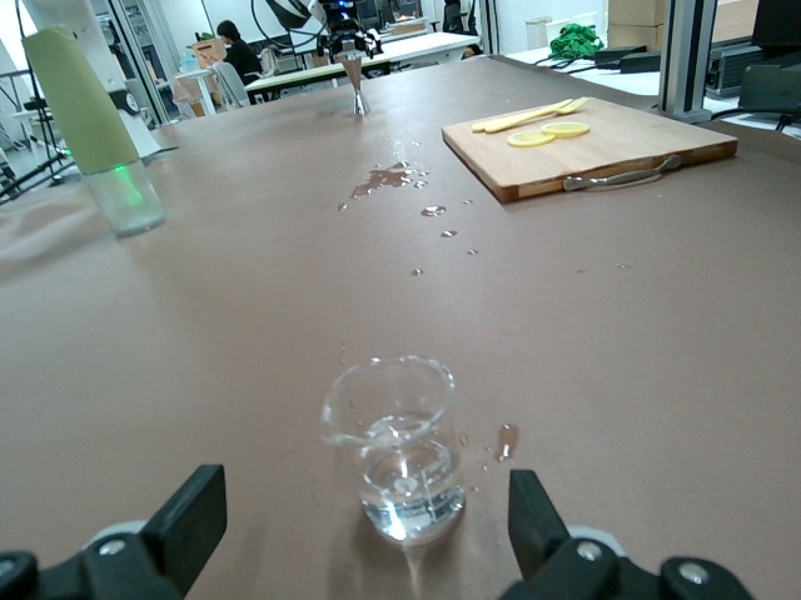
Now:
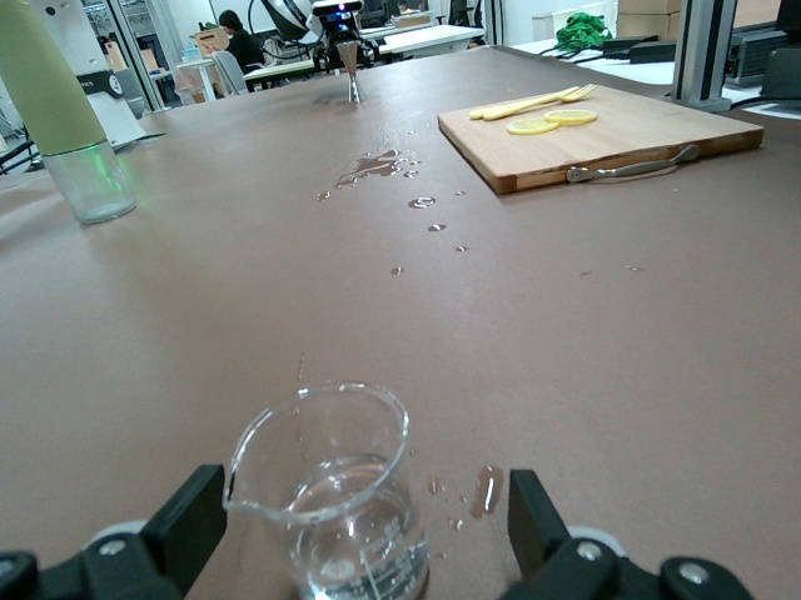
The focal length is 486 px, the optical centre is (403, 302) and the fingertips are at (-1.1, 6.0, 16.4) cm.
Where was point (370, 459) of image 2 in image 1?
[420, 415]
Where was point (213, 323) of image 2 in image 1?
[257, 320]
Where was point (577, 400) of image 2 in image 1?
[577, 373]
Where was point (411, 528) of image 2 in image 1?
[449, 468]
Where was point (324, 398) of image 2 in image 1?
[389, 367]
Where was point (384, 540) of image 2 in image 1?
[438, 463]
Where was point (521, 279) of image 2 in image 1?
[526, 277]
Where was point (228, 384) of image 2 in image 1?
[281, 369]
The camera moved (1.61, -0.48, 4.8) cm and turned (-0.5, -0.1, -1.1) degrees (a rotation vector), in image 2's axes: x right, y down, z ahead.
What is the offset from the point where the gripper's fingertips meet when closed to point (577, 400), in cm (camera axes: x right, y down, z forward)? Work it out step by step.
In image 1: (577, 373)
Lens distortion: small
Corrected for the turn = (577, 373) rotated by (0.5, 0.1, 1.1) degrees = (576, 372)
Disparity in y = 372 - 400 = -28 px
Pixels from centre = 372 - 302 = 70 px
Depth = (focal length × move down - pixels from centre × move ahead) / disparity = (486 × (-0.48) - 70 × 4.8) / (-28) = (-233.28 - 336) / (-28) = -569.28 / (-28) = 20.3 cm
Right of the camera = (x - centre x) × depth / focal length = (577 - 403) × 20.3 / 486 = 7.3 cm
Down from the camera = (y - centre y) × depth / focal length = (400 - 302) × 20.3 / 486 = 4.1 cm
Offset = (right, down, depth) - fingertips = (7.3, 4.1, 20.3) - (-1.1, 6.0, 16.4) = (8.4, -1.9, 3.9) cm
Between the fingers? no
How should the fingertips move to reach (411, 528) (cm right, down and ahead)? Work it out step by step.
In image 1: (449, 468)
Lens distortion: small
Corrected for the turn = (449, 468) rotated by (0.5, 0.1, 1.1) degrees = (447, 464)
Disparity in y = 464 - 528 = -64 px
Pixels from centre = 464 - 302 = 162 px
Depth = (focal length × move down - pixels from centre × move ahead) / disparity = (486 × (-0.48) - 162 × 4.8) / (-64) = (-233.28 - 777.6) / (-64) = -1010.88 / (-64) = 15.8 cm
Right of the camera = (x - centre x) × depth / focal length = (411 - 403) × 15.8 / 486 = 0.3 cm
Down from the camera = (y - centre y) × depth / focal length = (528 - 302) × 15.8 / 486 = 7.3 cm
Offset = (right, down, depth) - fingertips = (0.3, 7.3, 15.8) - (-1.1, 6.0, 16.4) = (1.4, 1.3, -0.6) cm
Between the fingers? maybe
